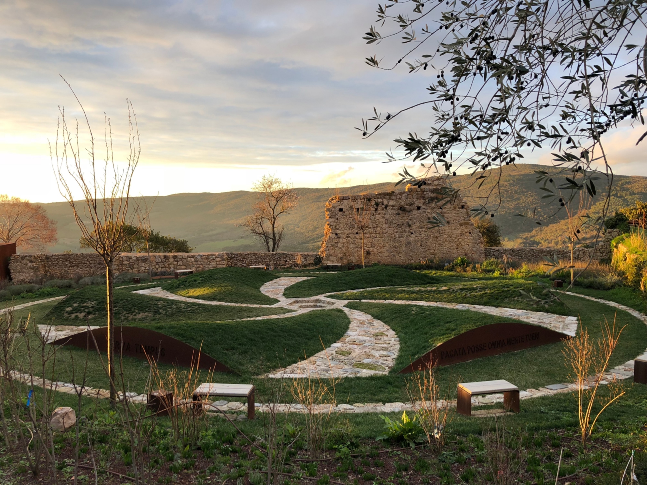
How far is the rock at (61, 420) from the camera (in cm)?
431.6
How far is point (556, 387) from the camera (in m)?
6.12
